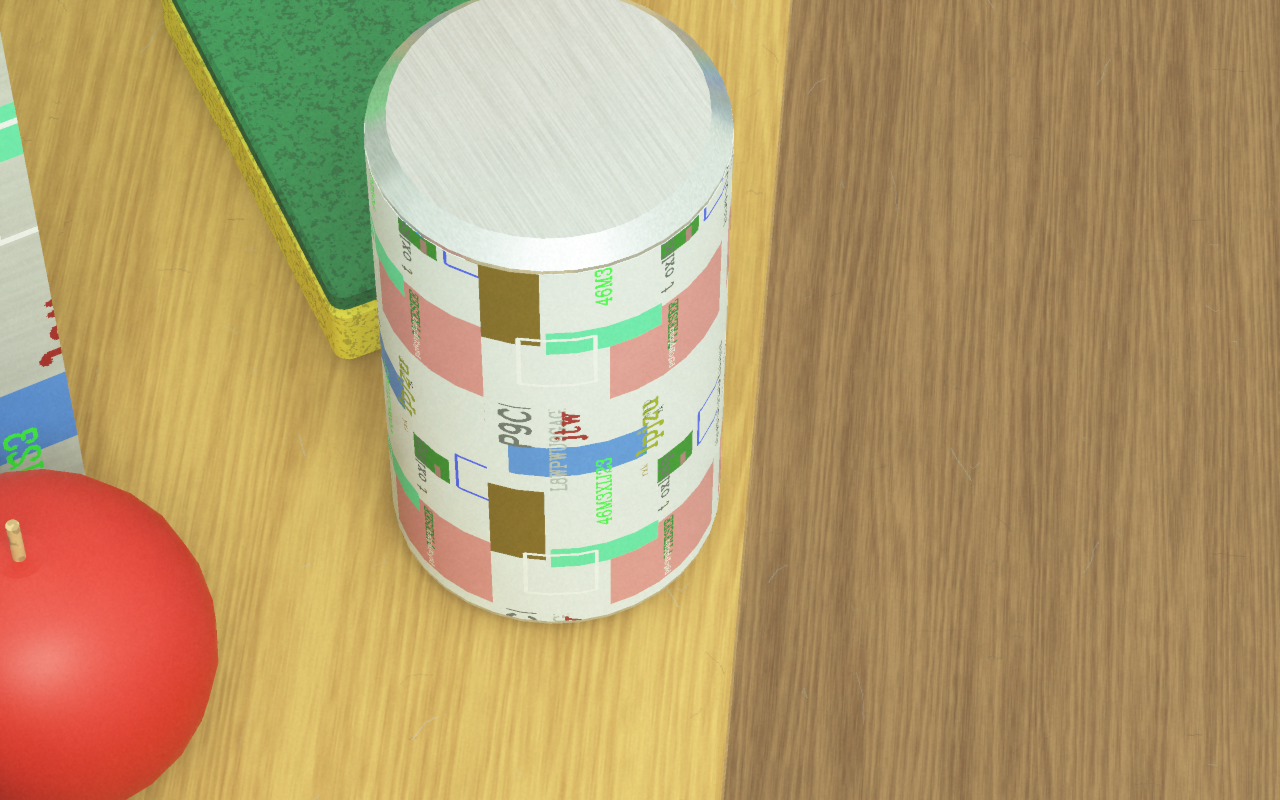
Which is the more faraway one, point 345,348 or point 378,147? Point 345,348.
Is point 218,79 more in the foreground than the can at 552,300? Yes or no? No.
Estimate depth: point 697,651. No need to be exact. About 31 inches.
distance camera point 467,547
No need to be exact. About 30 inches.
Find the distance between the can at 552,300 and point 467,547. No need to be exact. About 3 inches.
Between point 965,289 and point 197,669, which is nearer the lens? Point 197,669.
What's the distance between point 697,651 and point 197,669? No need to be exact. About 4 inches.
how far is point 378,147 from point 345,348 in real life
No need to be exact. About 5 inches.
